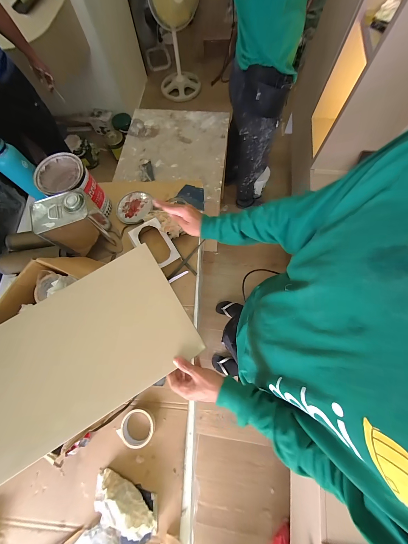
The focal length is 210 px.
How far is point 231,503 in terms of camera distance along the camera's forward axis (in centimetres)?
115.1

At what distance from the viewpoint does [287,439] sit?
0.354 metres

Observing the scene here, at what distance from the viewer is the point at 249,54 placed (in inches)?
33.77

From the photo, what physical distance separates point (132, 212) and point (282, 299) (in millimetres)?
689

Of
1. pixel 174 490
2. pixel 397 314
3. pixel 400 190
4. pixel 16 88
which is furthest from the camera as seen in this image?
pixel 16 88

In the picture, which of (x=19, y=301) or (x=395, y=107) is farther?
(x=395, y=107)

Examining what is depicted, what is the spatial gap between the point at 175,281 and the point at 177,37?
7.630 ft

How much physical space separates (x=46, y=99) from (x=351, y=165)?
2.244 metres

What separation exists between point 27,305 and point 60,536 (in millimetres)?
623

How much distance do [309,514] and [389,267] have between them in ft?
3.646

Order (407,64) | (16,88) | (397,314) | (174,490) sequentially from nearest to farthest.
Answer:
(397,314) → (174,490) → (407,64) → (16,88)

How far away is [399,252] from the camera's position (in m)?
0.198

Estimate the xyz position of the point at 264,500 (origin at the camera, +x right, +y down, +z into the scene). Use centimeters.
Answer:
(32.6, 124.0, 115.4)

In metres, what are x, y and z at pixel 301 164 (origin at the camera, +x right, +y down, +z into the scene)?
(0.892, -0.993, 1.919)

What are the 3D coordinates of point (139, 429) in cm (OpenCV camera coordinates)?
(-19.0, 45.7, 61.1)

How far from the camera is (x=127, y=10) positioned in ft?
5.605

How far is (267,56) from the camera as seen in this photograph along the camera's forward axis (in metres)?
0.857

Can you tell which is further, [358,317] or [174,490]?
[174,490]

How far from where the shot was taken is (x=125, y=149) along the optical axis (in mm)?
1138

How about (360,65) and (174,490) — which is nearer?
(174,490)

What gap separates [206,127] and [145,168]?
0.444m

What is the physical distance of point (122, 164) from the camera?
1.106 m

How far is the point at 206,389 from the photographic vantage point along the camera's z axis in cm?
40.2
